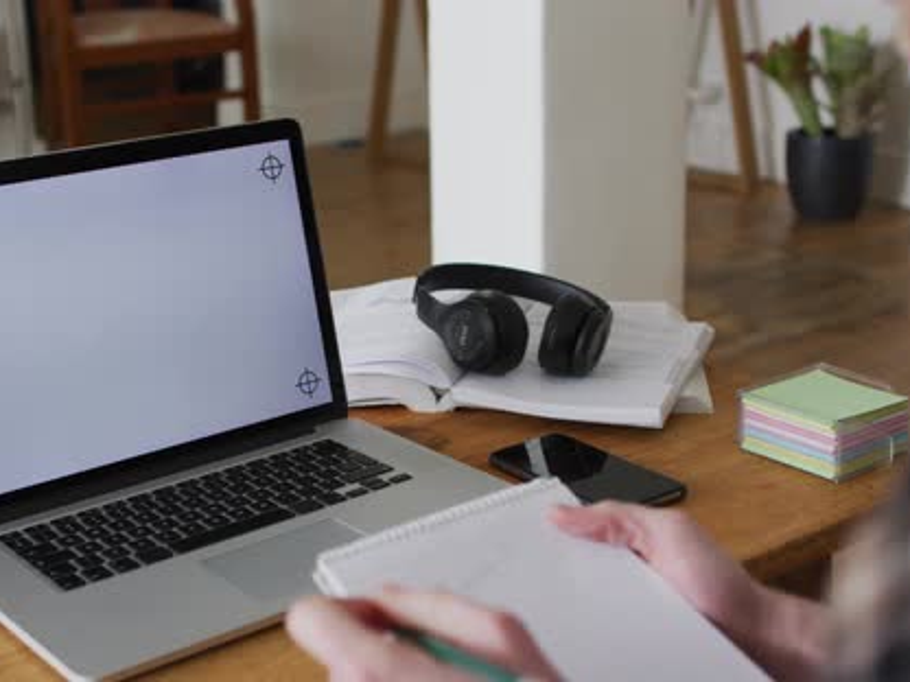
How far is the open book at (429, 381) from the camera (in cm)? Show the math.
Edge pixels: (337, 340), (703, 364)
True size across the view ~ 31.5 cm
Size in pixels = sqrt((703 - 337)**2 + (364 - 340)**2) = 367 px
Focal length ~ 1590 px
Distance from the camera = focal length * true size / size in pixels = 1590 * 31.5 / 367 = 136.5 cm
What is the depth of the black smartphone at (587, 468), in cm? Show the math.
Edge pixels: (507, 446), (679, 502)
True size across the view ~ 13.7 cm
Size in pixels = sqrt((679 - 507)**2 + (502 - 446)**2) = 181 px
Distance from the camera = focal length * true size / size in pixels = 1590 * 13.7 / 181 = 120.3 cm
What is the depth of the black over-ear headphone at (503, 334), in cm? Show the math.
Edge pixels: (413, 301), (613, 320)
True size across the view ~ 17.1 cm
Size in pixels = sqrt((613 - 413)**2 + (320 - 301)**2) = 201 px
Distance from the camera = focal length * true size / size in pixels = 1590 * 17.1 / 201 = 135.3 cm
